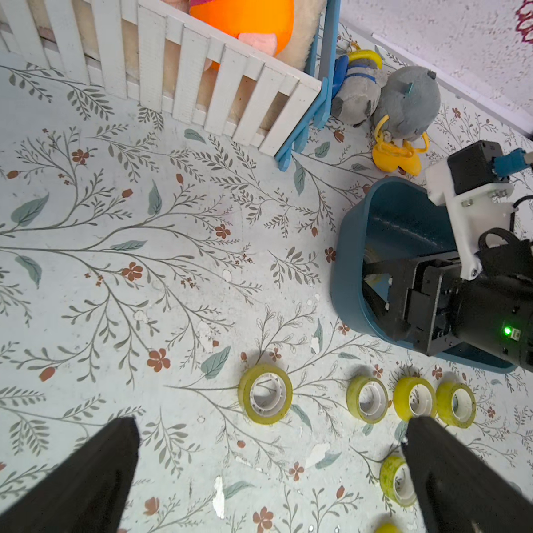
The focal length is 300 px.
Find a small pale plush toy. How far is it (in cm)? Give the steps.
Pixel: (352, 106)
Endpoints: (342, 81), (380, 94)
Span in the image = √((380 - 342)² + (94 - 81)²) = 40 px
True span ≈ 4.7 cm
Depth = focal length × true span / span in the image = 300 × 4.7 / 40 = 35.2 cm
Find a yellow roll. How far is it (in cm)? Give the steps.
Pixel: (266, 413)
Endpoints: (238, 394), (292, 394)
Span in the image = 292 - 238 = 54 px
True span ≈ 5.1 cm
Depth = focal length × true span / span in the image = 300 × 5.1 / 54 = 28.3 cm
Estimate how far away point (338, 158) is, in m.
0.389
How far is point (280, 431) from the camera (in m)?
0.290
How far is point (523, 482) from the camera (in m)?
0.402
